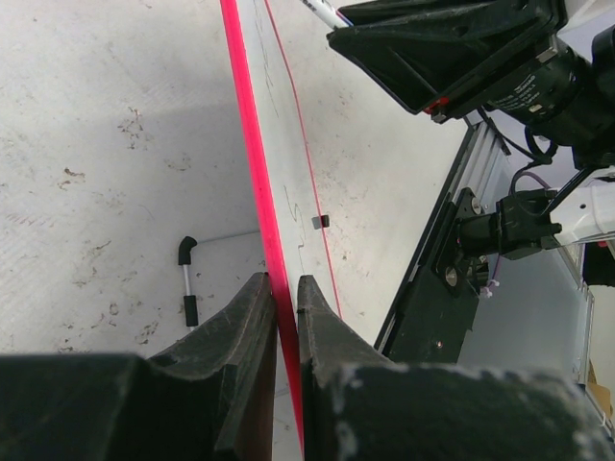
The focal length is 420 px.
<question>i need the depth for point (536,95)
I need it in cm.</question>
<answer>27.9</answer>
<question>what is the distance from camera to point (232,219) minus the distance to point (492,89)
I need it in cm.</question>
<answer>13.2</answer>
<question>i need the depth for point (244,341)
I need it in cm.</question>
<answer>8.5</answer>
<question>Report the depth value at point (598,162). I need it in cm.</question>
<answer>32.2</answer>
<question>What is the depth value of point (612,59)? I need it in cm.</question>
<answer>26.2</answer>
